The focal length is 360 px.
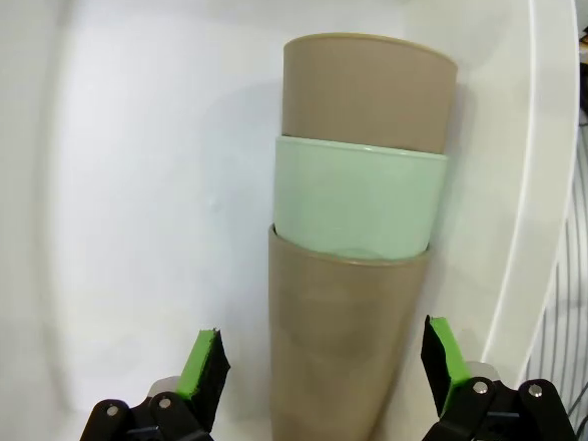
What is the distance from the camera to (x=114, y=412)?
3.27 inches

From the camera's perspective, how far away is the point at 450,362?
102 millimetres

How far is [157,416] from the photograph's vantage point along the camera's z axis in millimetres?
84

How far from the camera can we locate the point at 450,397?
0.302 feet

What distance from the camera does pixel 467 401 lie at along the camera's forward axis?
82mm

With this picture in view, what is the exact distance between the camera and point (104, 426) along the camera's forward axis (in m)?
0.08

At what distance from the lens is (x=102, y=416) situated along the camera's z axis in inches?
3.17
